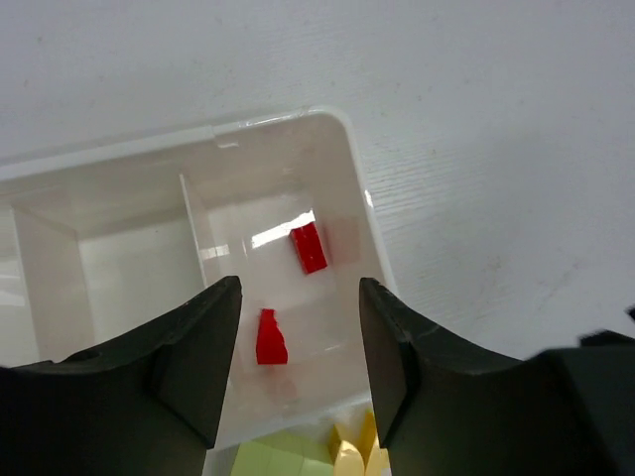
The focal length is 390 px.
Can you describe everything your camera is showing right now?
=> I'm looking down at a pale, divided container on a light surface, with my dark gripper fingers reaching in from the lower part of the view. One compartment holds two small red pieces, while the part of the container to its left looks empty. Green and yellow objects are partly visible at the bottom, just outside the container.
Relative to the camera, is the point at (x=68, y=29) farther off than the point at (x=230, y=314)? True or false?
=> True.
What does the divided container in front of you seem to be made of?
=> Smooth, pale plastic
depth of the point at (x=590, y=31)
Reply in plain English.
=> Depth: 32.5 cm.
Compared to the tray at (x=342, y=160), how much farther from the lens is the point at (x=414, y=226)? Reply in plain English.
=> Depth difference is 8.4 cm.
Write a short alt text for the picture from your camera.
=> A robot's dark gripper above a pale divided container with two small red pieces inside.
Find the depth of the point at (x=408, y=277). Reply in plain English.
=> The point at (x=408, y=277) sits about 27.9 cm away.
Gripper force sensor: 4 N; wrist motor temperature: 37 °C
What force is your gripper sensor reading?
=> My gripper force sensor reads 4 N.
